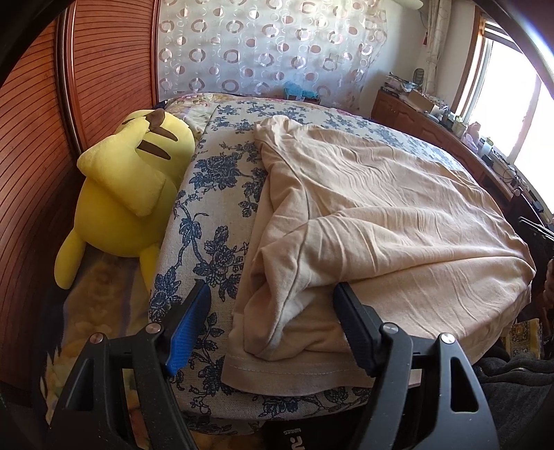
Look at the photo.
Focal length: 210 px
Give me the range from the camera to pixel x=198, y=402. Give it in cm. About 7.8 cm.
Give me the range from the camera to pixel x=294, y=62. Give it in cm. About 151.9 cm.
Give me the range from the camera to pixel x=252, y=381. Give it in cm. About 8.5 cm.
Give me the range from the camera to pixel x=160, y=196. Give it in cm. About 32.3 cm.
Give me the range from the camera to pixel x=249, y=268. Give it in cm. About 13.1 cm.
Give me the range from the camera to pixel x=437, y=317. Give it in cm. About 10.7 cm.
